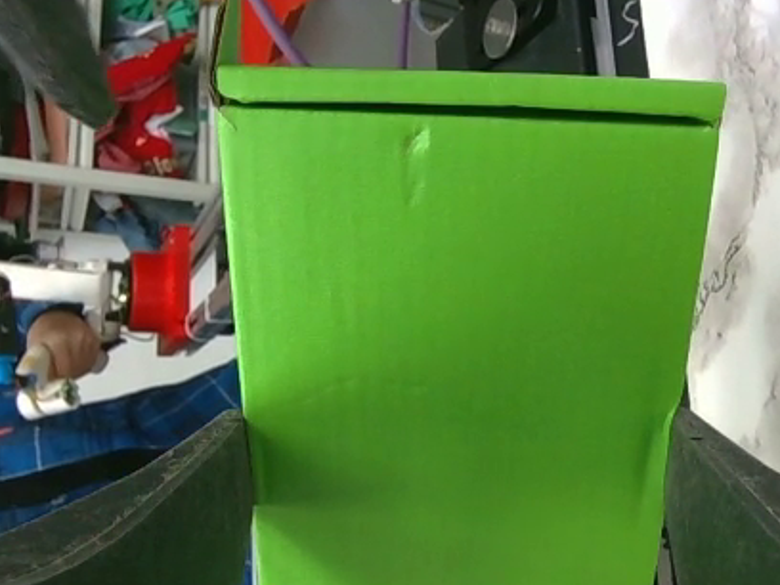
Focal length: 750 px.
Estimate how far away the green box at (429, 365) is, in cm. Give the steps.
Real span ≈ 7.9 cm
Edge pixels: (238, 337), (676, 403)
Span in the image = √((676 - 238)² + (403 - 337)²) = 443 px
Distance = focal length · real span / span in the image = 750 · 7.9 / 443 = 13.4 cm
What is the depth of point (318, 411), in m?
0.137
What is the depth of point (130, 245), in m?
2.110
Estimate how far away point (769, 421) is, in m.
0.241
